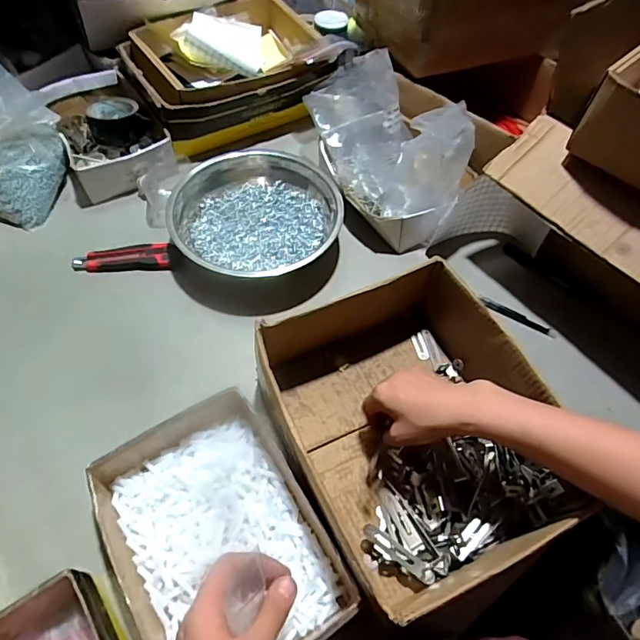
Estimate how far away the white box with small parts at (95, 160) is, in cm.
79.3
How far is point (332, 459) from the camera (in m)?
0.453
